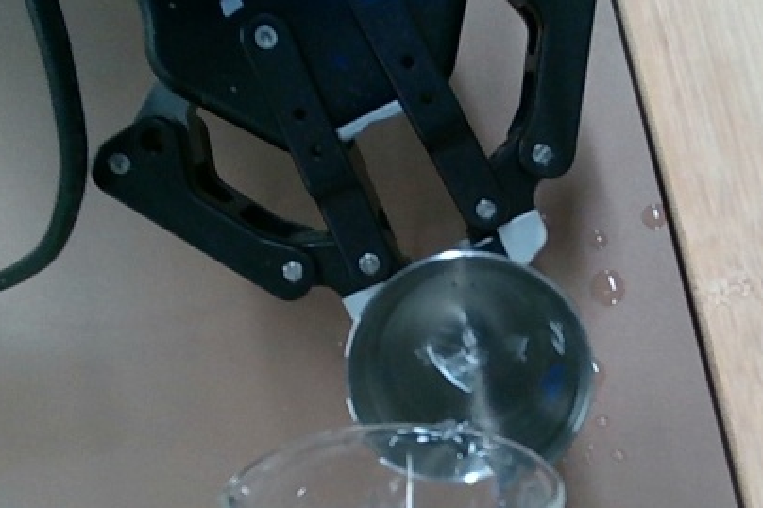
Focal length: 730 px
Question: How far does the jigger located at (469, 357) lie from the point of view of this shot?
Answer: 156 millimeters

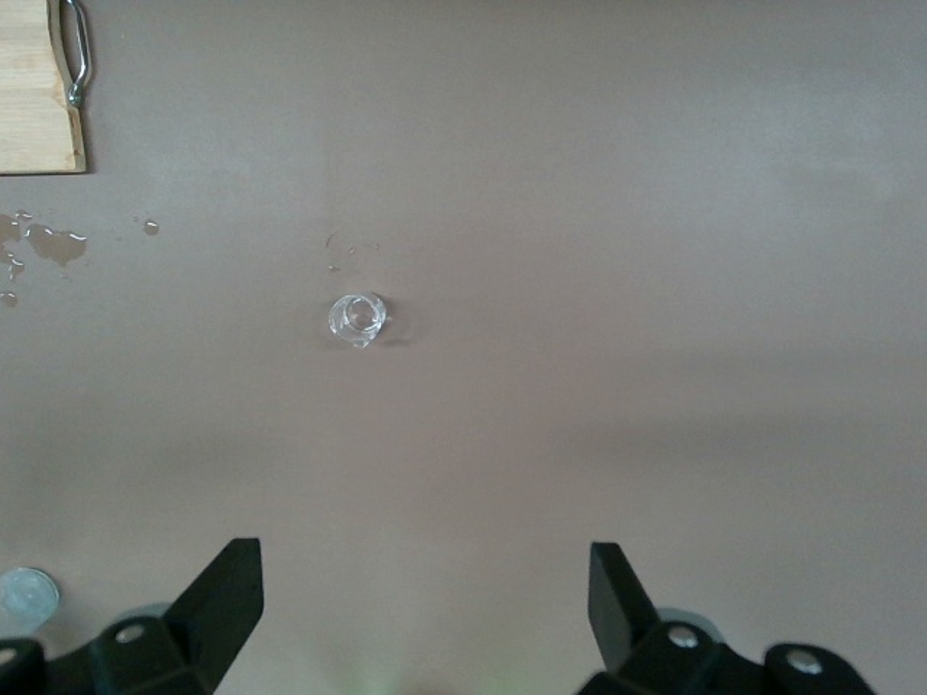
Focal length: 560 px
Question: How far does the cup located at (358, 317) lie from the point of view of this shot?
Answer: 587 millimeters

